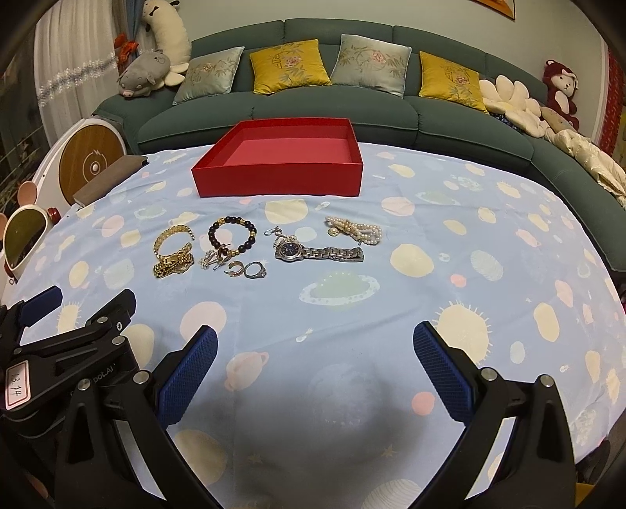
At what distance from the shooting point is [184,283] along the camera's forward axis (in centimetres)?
22.3

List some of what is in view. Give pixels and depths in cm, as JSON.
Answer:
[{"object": "empty shallow red cardboard box", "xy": [281, 172], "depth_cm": 29.9}, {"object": "silver wristwatch", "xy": [313, 252], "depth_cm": 24.9}, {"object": "planet-print pale blue cloth counter", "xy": [450, 219], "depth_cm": 29.1}]

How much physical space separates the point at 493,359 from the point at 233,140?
53.4 centimetres

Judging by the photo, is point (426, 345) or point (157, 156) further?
point (157, 156)

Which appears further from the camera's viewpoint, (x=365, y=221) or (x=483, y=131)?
(x=483, y=131)

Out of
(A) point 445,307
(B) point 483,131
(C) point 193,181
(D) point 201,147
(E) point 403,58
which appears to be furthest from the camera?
(E) point 403,58

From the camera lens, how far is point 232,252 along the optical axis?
252 mm

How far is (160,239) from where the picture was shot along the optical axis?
0.887 feet

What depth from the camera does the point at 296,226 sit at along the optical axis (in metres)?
0.28

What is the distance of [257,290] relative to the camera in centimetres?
21.9

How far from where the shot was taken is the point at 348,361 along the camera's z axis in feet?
0.56

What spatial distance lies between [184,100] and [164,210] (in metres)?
1.28

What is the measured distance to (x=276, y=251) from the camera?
25.2 cm

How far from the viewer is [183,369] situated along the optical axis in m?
0.07

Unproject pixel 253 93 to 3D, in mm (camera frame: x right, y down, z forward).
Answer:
(-313, -842, 1036)

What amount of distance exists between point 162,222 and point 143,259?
0.07 metres

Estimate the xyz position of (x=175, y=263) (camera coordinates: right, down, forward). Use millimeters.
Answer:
(-156, 10, 242)

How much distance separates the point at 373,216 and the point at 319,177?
87 millimetres
